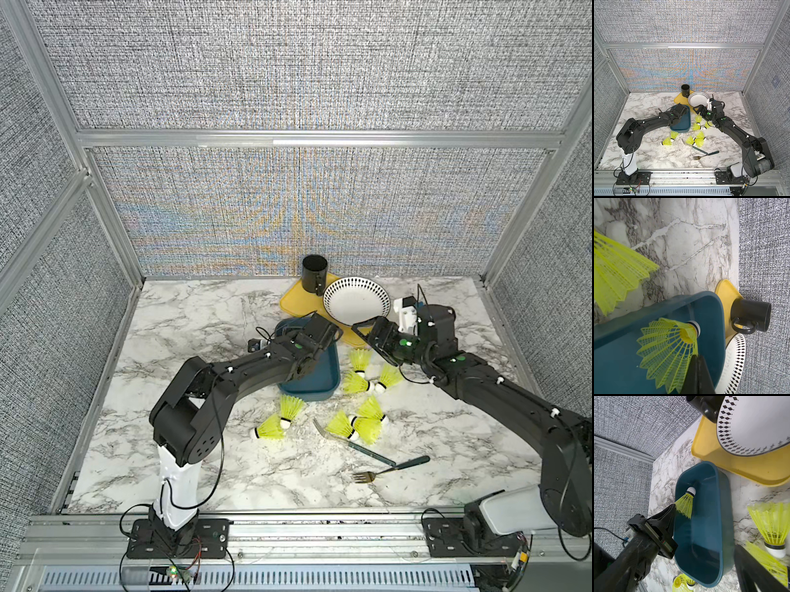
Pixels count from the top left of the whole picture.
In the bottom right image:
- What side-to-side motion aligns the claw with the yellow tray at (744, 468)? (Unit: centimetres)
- right 13.1 cm
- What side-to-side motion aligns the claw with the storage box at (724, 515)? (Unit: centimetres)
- right 7.6 cm
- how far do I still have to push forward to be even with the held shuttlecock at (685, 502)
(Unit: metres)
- 0.191 m
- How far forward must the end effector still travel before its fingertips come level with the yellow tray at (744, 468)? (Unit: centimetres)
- 17.8 cm
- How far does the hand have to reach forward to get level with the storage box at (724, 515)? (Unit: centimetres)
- 11.2 cm
